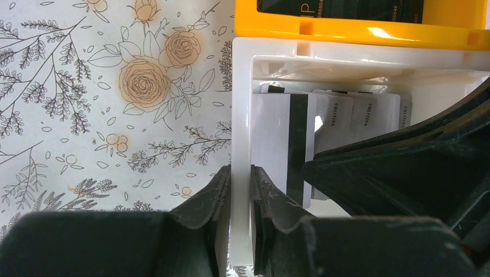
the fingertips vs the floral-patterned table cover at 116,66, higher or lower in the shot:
Lower.
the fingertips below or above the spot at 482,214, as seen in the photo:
Above.
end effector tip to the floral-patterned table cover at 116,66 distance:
131mm.
